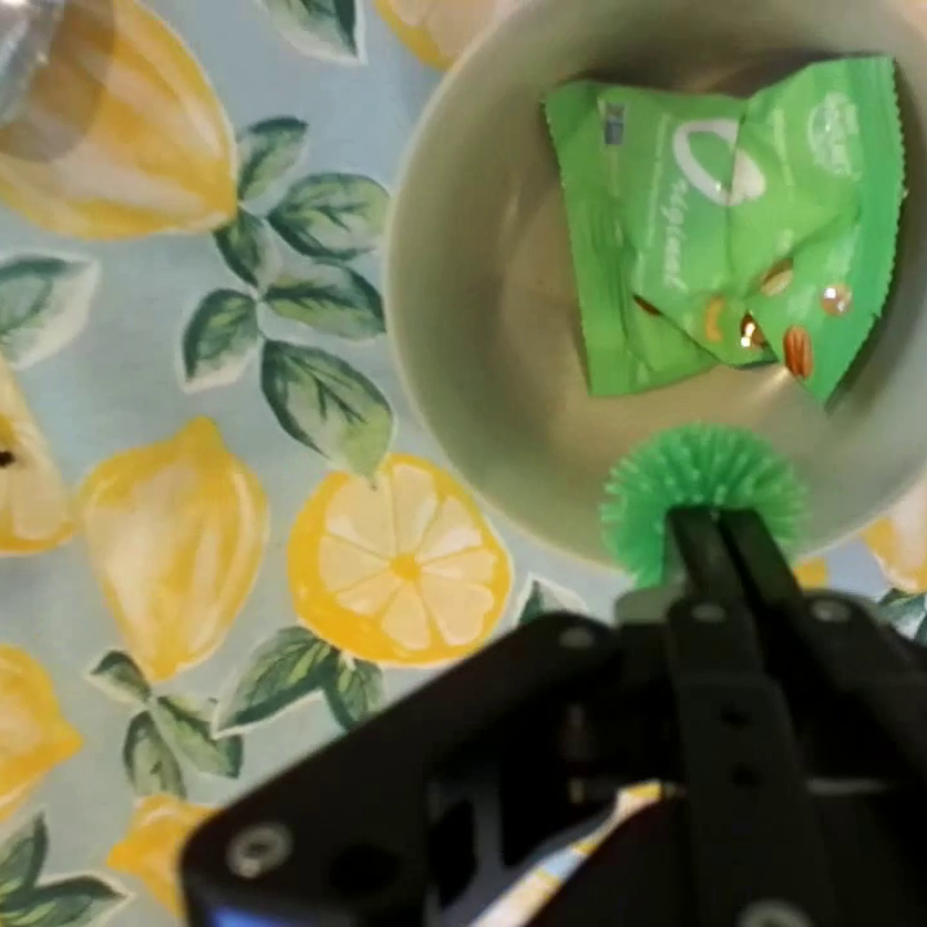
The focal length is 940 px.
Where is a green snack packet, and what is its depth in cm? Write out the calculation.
Position in the image: (739, 219)
Edge pixels: (571, 253), (898, 224)
Size in the image = √((898 - 571)² + (253 - 224)²) = 328 px
Physical size ≈ 8.3 cm
Depth = focal length · physical size / size in the image = 940 · 8.3 / 328 = 23.8 cm
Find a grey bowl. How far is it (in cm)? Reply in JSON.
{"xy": [462, 285], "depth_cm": 25.3}
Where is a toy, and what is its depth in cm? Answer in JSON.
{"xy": [667, 483], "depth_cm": 17.2}
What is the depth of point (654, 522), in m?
0.173
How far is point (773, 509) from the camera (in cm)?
16.8
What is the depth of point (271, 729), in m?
0.329
